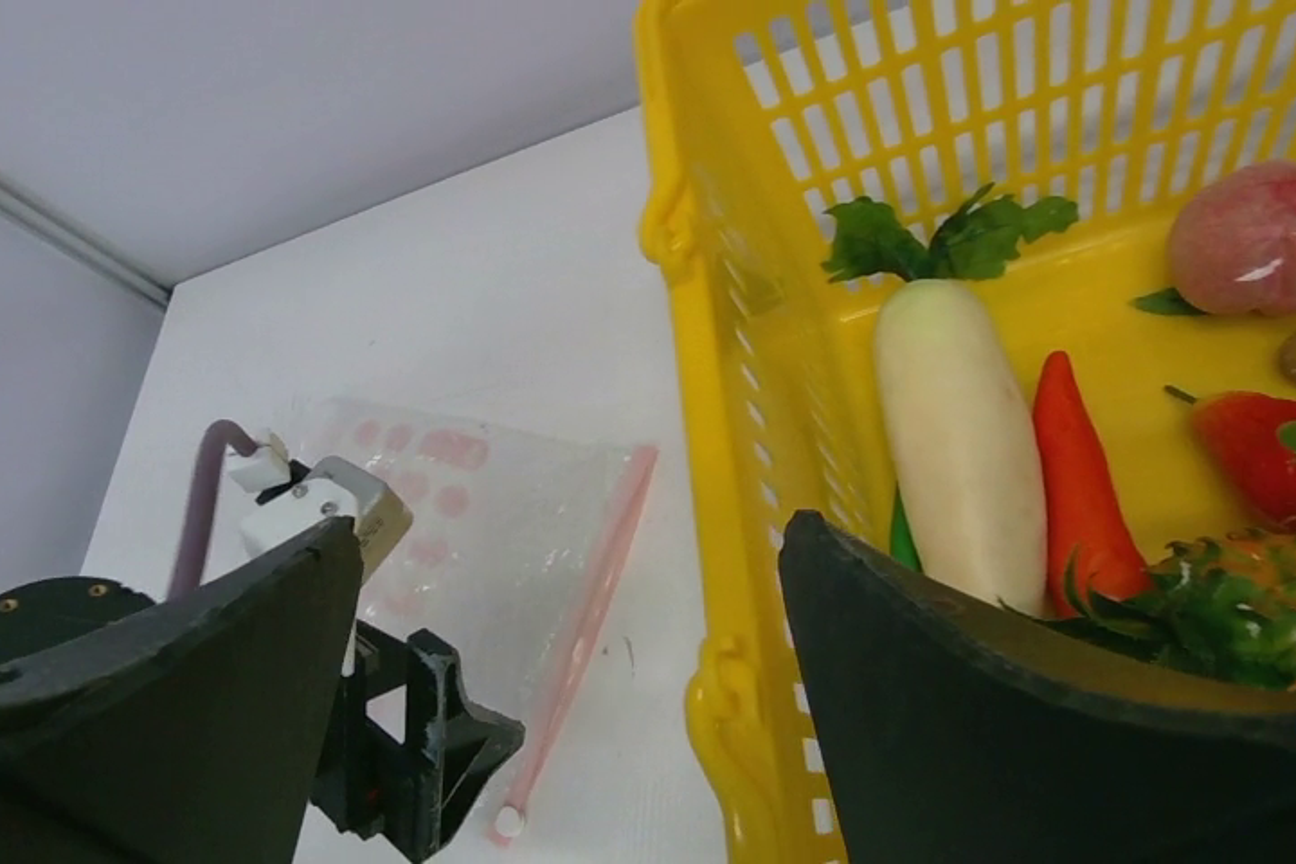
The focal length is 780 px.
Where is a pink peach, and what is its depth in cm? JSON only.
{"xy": [1260, 236], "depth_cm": 34.3}
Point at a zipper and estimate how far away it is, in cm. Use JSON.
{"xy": [589, 603], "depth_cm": 50.1}
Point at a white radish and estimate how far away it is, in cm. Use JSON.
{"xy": [960, 434], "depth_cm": 37.0}
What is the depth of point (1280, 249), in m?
0.341
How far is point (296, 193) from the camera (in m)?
0.814
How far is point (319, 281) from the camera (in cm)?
80.6
